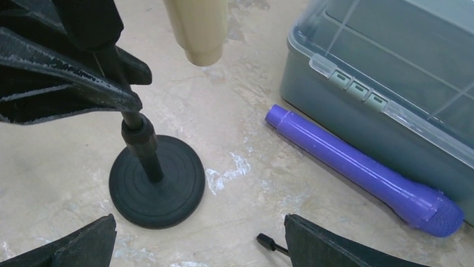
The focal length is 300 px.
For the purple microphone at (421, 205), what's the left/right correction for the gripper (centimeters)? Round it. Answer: Right 23 cm.
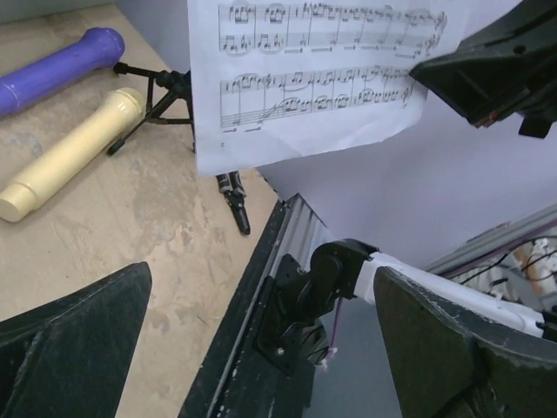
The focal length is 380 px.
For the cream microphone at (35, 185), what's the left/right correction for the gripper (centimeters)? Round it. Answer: Left 20 cm.
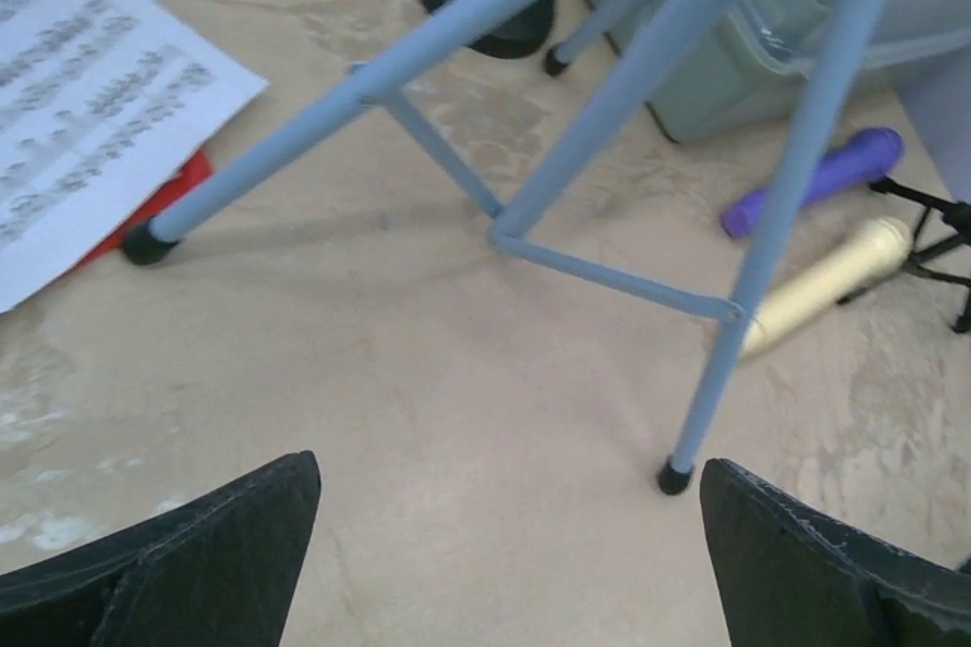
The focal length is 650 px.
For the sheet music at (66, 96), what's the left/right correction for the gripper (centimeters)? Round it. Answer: Left 22 cm.
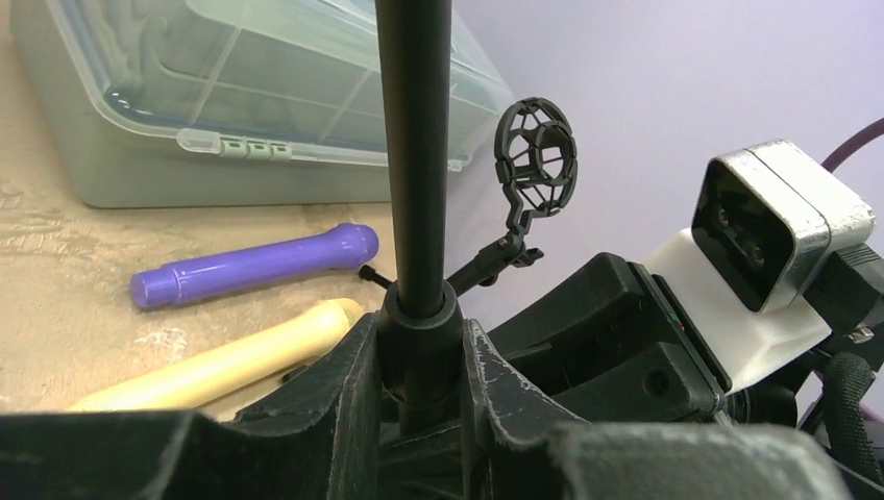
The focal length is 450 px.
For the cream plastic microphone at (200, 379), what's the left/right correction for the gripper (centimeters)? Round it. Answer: Left 16 cm.
